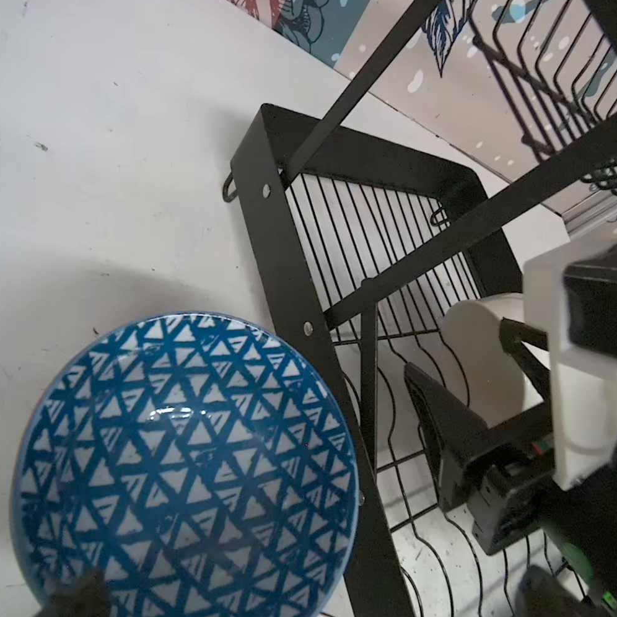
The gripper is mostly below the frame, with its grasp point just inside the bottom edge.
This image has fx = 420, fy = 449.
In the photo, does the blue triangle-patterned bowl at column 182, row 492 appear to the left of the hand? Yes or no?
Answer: Yes.
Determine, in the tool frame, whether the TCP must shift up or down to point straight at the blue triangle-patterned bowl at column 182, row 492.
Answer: Down.
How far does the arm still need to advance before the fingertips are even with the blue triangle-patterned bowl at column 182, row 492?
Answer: Approximately 7.6 cm.
